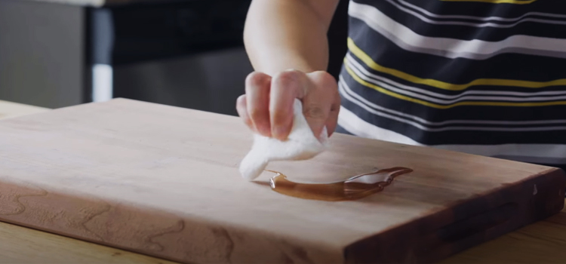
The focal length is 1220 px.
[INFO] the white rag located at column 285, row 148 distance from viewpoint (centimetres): 108.8
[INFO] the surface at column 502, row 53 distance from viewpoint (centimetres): 142.5
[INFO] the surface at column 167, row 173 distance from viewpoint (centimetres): 114.0
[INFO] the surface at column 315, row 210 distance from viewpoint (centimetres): 104.0
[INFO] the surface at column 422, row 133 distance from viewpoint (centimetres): 145.4
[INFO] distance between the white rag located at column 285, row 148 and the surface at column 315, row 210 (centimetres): 7.5
